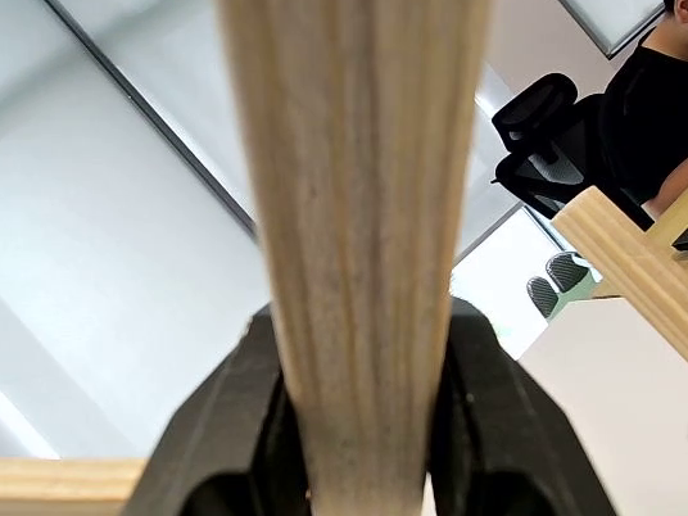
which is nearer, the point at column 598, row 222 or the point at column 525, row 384 The point at column 525, row 384.
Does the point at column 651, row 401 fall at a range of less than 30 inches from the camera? Yes.
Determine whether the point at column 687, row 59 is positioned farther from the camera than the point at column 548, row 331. Yes.
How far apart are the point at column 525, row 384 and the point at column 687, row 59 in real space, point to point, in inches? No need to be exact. Approximately 47 inches.
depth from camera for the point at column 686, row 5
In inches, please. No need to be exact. Approximately 32 inches.
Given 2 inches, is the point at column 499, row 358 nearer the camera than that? No.
